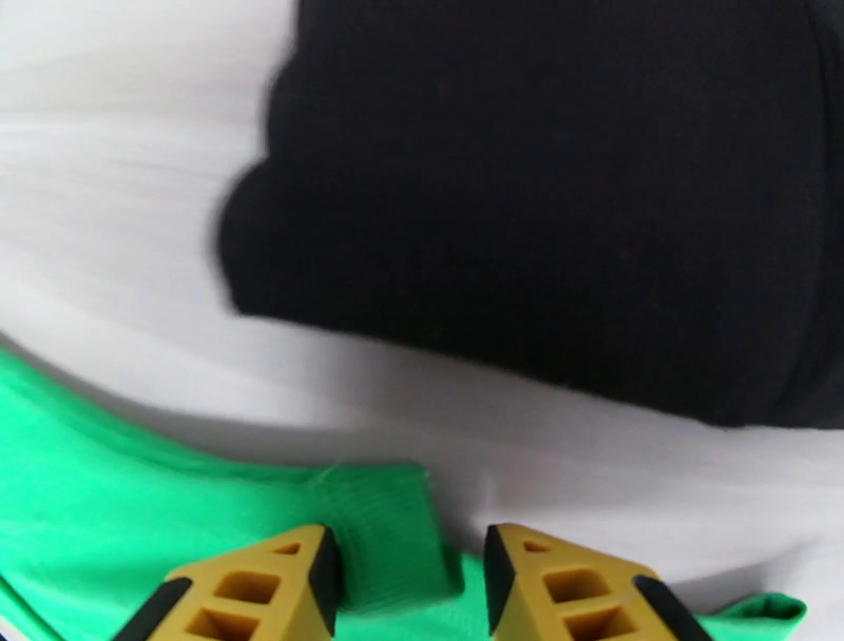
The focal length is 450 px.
In this wrist-cam shot, is the green cloth at (107, 504) on the left or the right side of the fingers?
Answer:
Left.
